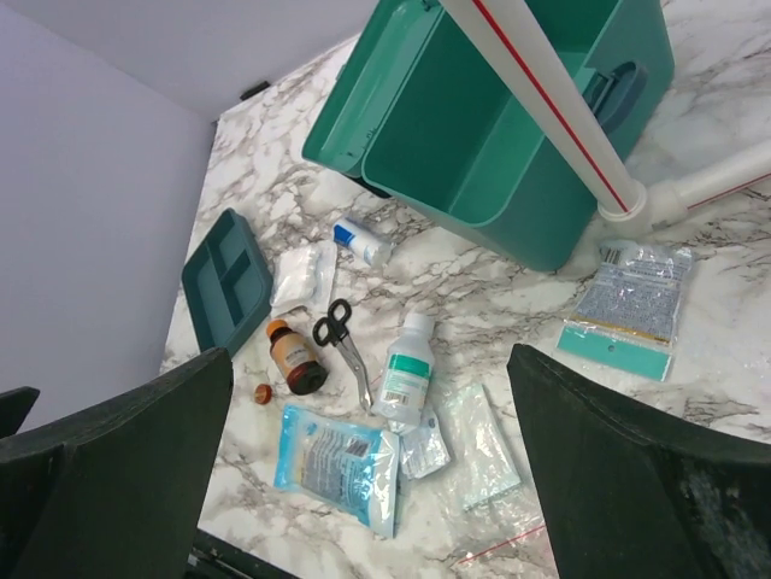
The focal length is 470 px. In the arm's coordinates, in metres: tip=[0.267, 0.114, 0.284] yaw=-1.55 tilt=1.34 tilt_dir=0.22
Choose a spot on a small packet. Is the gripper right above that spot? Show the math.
Small packet: pixel (622, 325)
Spot straight below the gripper: (612, 428)
Gap right in the image ≈ 0.023 m
Gap up in the image ≈ 0.073 m
Image right, in the arm's axes = (cos(yaw), sin(yaw)) = (cos(-1.55), sin(-1.55)) = (0.021, -1.000)
Image up, in the arm's axes = (-sin(yaw), cos(yaw)) = (1.000, 0.021)
Move = gap right · image right + gap up · image up = 0.023 · (0.021, -1.000) + 0.073 · (1.000, 0.021) = (0.073, -0.021) m
Target = tip + move = (0.267, 0.114) + (0.073, -0.021) = (0.340, 0.093) m
Distance to move = √(0.073² + (-0.021)²) = 0.076 m
Lined up (within 0.02 m)? 0.076 ≥ 0.02, so no
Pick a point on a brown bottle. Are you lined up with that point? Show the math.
Brown bottle: pixel (298, 364)
Spot straight below the gripper: (612, 428)
Gap right in the image ≈ -0.302 m
Gap up in the image ≈ 0.089 m
Image right, in the arm's axes = (cos(yaw), sin(yaw)) = (cos(-1.55), sin(-1.55)) = (0.021, -1.000)
Image up, in the arm's axes = (-sin(yaw), cos(yaw)) = (1.000, 0.021)
Move = gap right · image right + gap up · image up = -0.302 · (0.021, -1.000) + 0.089 · (1.000, 0.021) = (0.083, 0.304) m
Target = tip + move = (0.267, 0.114) + (0.083, 0.304) = (0.350, 0.418) m
Distance to move = √(0.083² + 0.304²) = 0.315 m
Lined up (within 0.02 m)? 0.315 ≥ 0.02, so no
